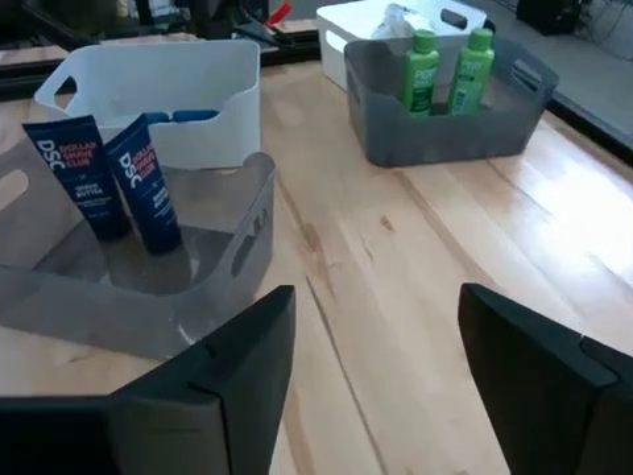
Identify whichever of the spot at pixel (265, 268) and the spot at pixel (408, 396) lies farther from the camera. The spot at pixel (265, 268)
What depth would a depth sensor at the camera report for the spot at pixel (409, 436)? (Unit: inches) No need to be exact. 10 inches
How much more distant than the spot at pixel (455, 350) is the spot at pixel (617, 115)? (Unit: inches) No need to be exact. 75 inches
Which of these is closer to the viewer: the spot at pixel (624, 82) or the spot at pixel (284, 255)? The spot at pixel (284, 255)
What's the spatial distance between the spot at pixel (284, 255) and the spot at pixel (265, 268)? (Unit: inches) No need to be exact. 1 inch
